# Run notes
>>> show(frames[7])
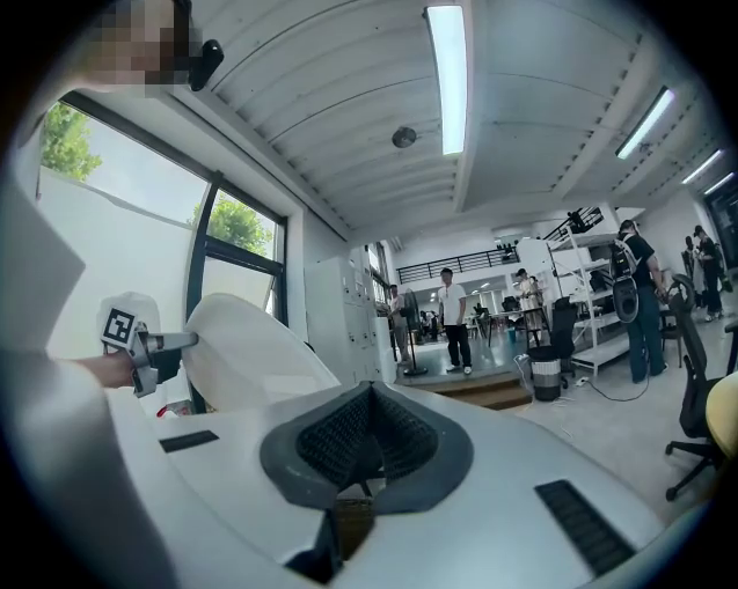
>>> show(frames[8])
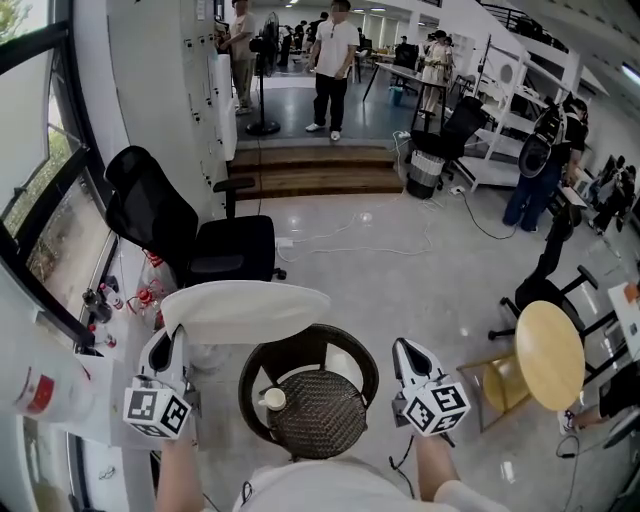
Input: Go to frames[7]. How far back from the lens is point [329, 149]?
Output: roughly 1.47 meters
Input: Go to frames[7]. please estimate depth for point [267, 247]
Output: roughly 1.78 meters
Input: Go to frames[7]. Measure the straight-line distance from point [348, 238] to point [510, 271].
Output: roughly 4.82 meters
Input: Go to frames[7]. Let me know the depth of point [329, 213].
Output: roughly 2.35 meters
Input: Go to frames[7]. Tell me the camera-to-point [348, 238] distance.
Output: roughly 3.02 meters
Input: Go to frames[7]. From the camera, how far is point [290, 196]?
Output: roughly 1.69 meters
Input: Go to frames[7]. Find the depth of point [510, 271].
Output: roughly 4.39 meters
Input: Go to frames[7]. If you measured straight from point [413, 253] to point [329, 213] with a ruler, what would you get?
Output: roughly 3.39 meters
